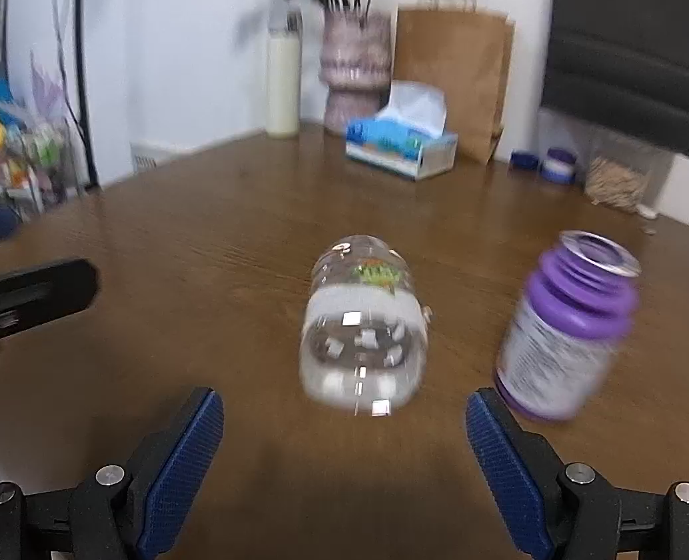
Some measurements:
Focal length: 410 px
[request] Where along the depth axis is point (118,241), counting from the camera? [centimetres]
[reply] Approximately 36.3cm.
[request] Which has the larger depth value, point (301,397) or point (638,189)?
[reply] That's point (638,189).
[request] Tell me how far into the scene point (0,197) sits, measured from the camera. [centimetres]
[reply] Around 157.2cm.
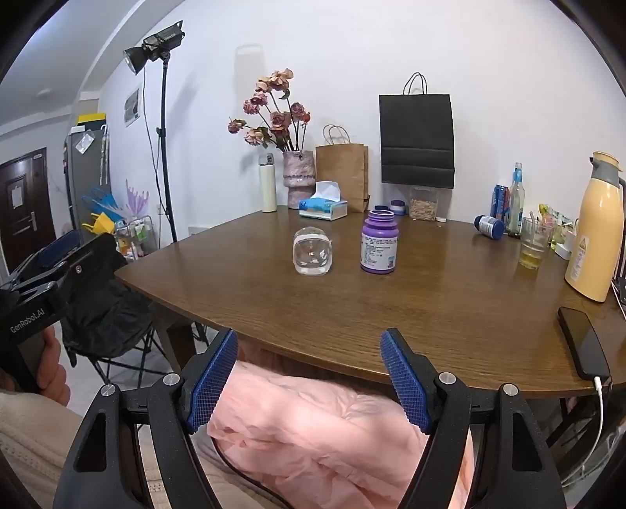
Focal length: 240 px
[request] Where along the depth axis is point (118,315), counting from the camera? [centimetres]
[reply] Approximately 78.3cm.
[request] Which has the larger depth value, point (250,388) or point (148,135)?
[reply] That's point (148,135).
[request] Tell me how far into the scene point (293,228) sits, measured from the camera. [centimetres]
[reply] Around 68.0cm.
